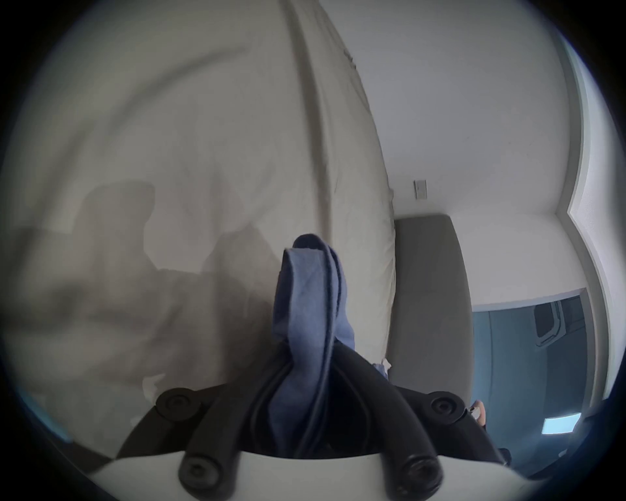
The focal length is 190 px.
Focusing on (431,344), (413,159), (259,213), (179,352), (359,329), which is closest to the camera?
(179,352)

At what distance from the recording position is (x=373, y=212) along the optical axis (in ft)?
1.973

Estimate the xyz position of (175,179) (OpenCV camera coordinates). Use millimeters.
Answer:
(-84, -43, 87)

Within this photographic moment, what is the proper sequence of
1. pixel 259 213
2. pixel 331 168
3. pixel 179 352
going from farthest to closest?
pixel 331 168, pixel 259 213, pixel 179 352

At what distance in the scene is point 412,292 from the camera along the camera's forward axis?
102.2 centimetres

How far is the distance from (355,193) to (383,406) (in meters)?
0.430

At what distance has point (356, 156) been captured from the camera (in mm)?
468

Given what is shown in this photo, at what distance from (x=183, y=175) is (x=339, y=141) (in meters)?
0.341

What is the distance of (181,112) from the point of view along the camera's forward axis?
8.0 centimetres

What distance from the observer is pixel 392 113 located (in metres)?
0.919

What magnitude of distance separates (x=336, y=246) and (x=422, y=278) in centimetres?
101.9

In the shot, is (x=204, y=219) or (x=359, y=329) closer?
(x=204, y=219)

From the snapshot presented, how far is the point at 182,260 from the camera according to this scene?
0.094m

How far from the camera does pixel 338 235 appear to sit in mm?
308

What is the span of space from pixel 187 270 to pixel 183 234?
2.3 cm

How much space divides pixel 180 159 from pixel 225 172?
3.7 cm

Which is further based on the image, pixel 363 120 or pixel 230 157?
pixel 363 120

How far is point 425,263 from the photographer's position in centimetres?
110.8

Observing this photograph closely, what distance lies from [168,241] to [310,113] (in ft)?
0.871

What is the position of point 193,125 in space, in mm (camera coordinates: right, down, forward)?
(-82, -87, 91)

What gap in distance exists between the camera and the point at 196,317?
0.101 meters

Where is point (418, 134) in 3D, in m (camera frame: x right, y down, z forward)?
(0.712, -0.792, 0.965)

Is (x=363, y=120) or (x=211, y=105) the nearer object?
(x=211, y=105)
